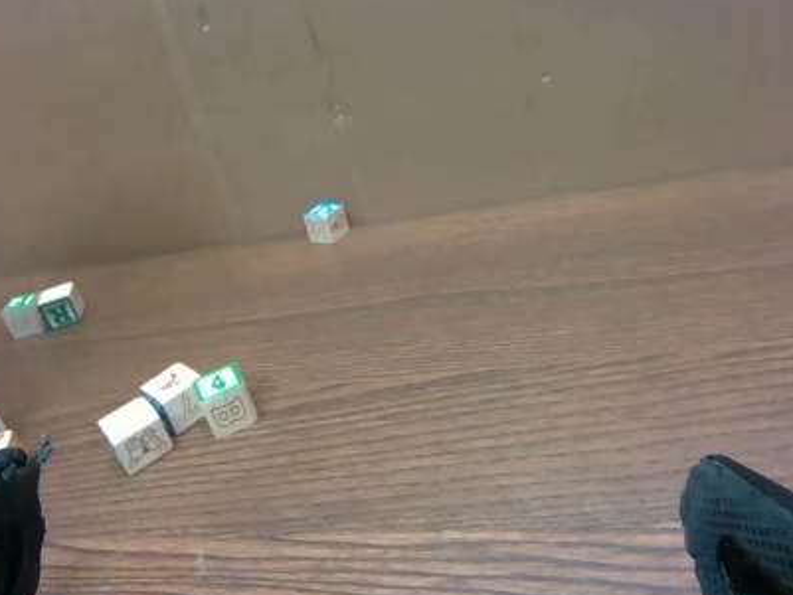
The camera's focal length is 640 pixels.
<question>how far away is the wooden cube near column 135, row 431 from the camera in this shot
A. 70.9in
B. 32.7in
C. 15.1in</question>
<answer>C. 15.1in</answer>
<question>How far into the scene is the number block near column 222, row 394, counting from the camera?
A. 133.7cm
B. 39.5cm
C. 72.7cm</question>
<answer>B. 39.5cm</answer>
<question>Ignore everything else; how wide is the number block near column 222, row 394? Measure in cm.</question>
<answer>2.8cm</answer>
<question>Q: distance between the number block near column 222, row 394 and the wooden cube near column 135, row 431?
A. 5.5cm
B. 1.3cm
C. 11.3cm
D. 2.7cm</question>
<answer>A. 5.5cm</answer>
